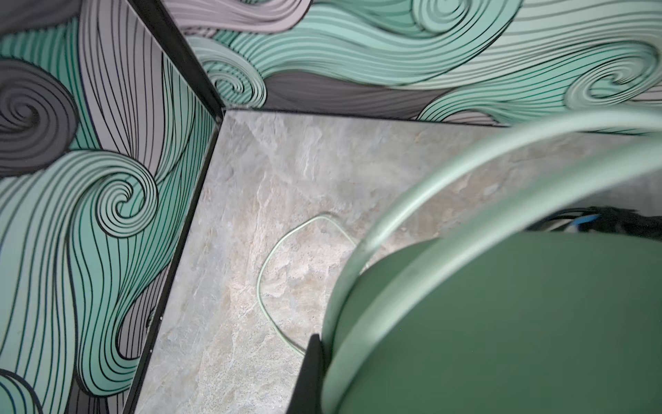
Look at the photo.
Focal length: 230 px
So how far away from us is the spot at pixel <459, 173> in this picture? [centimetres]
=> ~7.0 centimetres
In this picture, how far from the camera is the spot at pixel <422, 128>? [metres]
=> ~0.465 metres
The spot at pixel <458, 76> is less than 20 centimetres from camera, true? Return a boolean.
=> false
